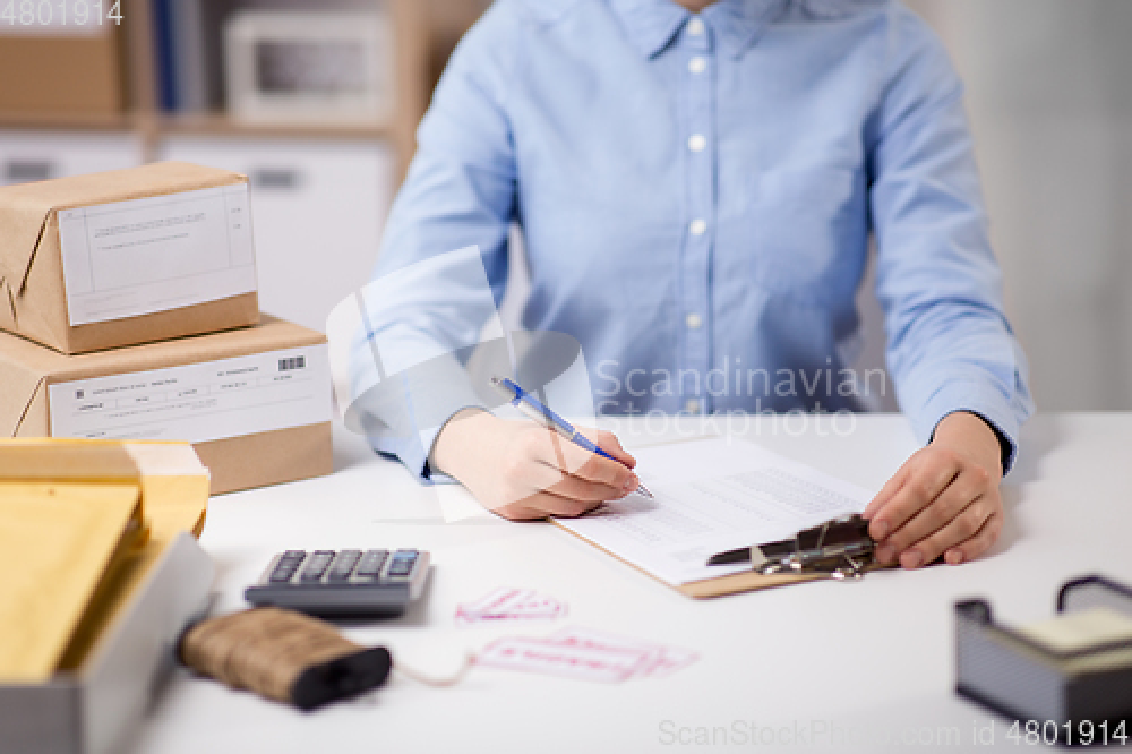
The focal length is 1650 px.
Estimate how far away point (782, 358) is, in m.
1.556
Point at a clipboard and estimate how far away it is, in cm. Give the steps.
Location: (784, 560)
Edge pixels: (558, 526), (872, 549)
Size in pixels = √((872 − 558)² + (549 − 526)²) = 315 px
True size ≈ 19.6 cm
Distance = focal length × true size ÷ size in pixels = 1650 × 19.6 ÷ 315 = 102.7 cm
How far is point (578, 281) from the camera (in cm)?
152.9
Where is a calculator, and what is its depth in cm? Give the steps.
Location: (342, 583)
Edge pixels: (245, 589), (426, 578)
Size in pixels = √((426 − 245)² + (589 − 578)²) = 181 px
True size ≈ 10.6 cm
Distance = focal length × true size ÷ size in pixels = 1650 × 10.6 ÷ 181 = 96.6 cm
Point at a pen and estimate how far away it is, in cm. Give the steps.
Location: (551, 420)
Edge pixels: (492, 379), (650, 492)
Size in pixels = √((650 − 492)² + (492 − 379)²) = 194 px
True size ≈ 13.5 cm
Distance = focal length × true size ÷ size in pixels = 1650 × 13.5 ÷ 194 = 114.8 cm
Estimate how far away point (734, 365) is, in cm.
154.6
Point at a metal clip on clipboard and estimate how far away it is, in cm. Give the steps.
Location: (811, 551)
Edge pixels: (709, 564), (875, 544)
Size in pixels = √((875 − 709)² + (564 − 544)²) = 167 px
True size ≈ 10.3 cm
Distance = focal length × true size ÷ size in pixels = 1650 × 10.3 ÷ 167 = 101.8 cm
